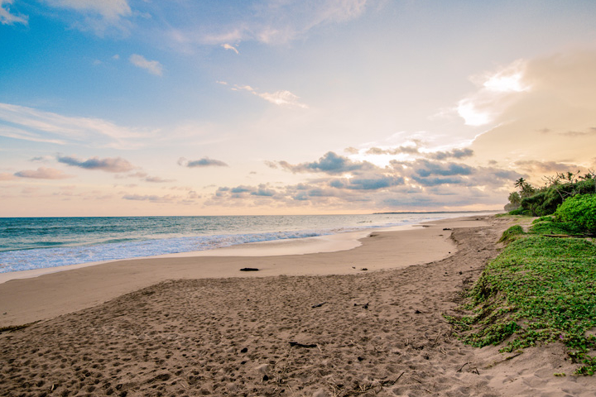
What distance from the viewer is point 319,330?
6.58 meters

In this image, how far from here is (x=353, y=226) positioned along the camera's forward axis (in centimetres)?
5886

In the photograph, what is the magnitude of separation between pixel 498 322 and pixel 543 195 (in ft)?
165

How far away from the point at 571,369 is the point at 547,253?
7773mm

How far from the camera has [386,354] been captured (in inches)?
208

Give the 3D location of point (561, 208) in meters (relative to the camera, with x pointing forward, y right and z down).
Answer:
(17.62, 16.51, 0.65)

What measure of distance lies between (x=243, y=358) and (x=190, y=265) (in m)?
12.6

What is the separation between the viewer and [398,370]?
15.5 ft

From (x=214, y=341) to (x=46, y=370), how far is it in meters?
3.12

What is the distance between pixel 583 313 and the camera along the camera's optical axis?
16.0 feet

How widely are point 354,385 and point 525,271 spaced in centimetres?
639

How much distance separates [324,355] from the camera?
17.7 ft

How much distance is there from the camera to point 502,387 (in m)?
3.88

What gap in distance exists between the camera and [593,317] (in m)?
4.69

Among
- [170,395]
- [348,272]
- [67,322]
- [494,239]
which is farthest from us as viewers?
[494,239]

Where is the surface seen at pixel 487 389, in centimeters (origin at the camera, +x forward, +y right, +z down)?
(394, 271, 273)

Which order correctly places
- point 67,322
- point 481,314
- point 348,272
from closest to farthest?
point 481,314 < point 67,322 < point 348,272

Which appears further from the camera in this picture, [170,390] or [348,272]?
[348,272]

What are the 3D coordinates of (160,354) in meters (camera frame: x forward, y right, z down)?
(5.79, -2.91, 3.31)

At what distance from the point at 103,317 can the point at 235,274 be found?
637cm

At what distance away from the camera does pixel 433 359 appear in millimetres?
5008

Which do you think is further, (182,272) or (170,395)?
(182,272)
